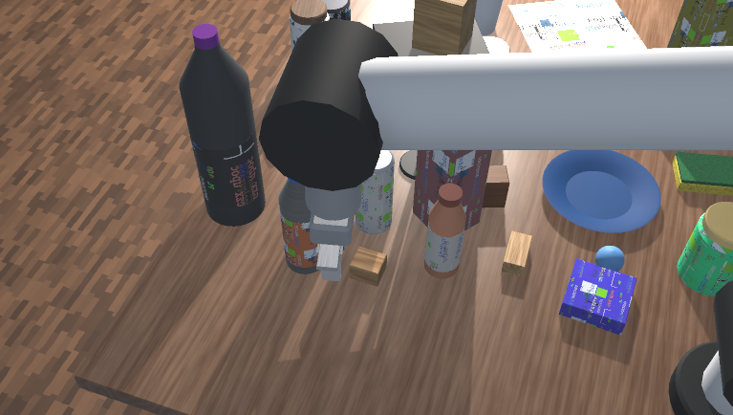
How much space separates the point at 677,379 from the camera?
93.7cm

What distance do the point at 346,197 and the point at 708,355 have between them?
0.513 meters

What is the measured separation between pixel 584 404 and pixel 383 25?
55.4 cm

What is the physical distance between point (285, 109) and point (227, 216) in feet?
1.617

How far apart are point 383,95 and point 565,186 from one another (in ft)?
1.969

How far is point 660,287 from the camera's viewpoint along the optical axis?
106.6 centimetres

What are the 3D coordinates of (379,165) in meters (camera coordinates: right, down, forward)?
(0.018, -0.055, 1.029)

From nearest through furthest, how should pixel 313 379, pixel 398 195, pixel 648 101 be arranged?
pixel 648 101 → pixel 313 379 → pixel 398 195

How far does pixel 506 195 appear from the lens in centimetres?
113.9

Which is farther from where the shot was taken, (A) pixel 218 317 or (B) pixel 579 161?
(B) pixel 579 161

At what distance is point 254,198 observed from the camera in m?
1.113

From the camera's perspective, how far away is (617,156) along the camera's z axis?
1210 mm

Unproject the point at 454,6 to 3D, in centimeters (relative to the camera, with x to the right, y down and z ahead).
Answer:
(10.7, -24.6, 95.1)

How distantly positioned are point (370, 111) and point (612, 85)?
0.197 metres

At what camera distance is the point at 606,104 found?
613mm

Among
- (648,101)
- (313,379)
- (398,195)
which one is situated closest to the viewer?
(648,101)

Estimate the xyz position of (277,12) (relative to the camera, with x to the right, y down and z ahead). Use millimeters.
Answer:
(-291, -637, 2546)

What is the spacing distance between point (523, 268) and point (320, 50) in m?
0.503

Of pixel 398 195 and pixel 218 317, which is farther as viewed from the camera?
pixel 398 195

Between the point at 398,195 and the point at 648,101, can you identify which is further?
the point at 398,195

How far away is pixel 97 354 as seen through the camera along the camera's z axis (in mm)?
992

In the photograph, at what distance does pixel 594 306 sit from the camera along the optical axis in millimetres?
1012

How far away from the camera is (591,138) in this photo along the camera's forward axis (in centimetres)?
63.1
